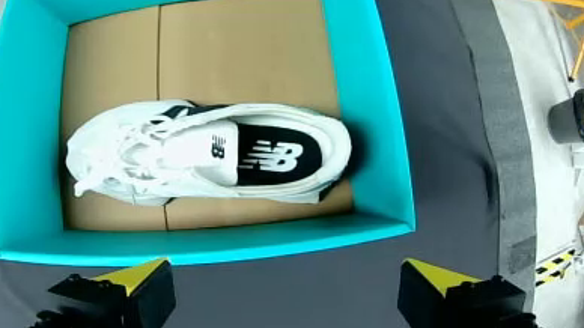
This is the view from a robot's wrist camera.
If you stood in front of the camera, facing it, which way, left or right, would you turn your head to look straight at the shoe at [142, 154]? right
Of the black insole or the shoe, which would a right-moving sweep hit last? the black insole
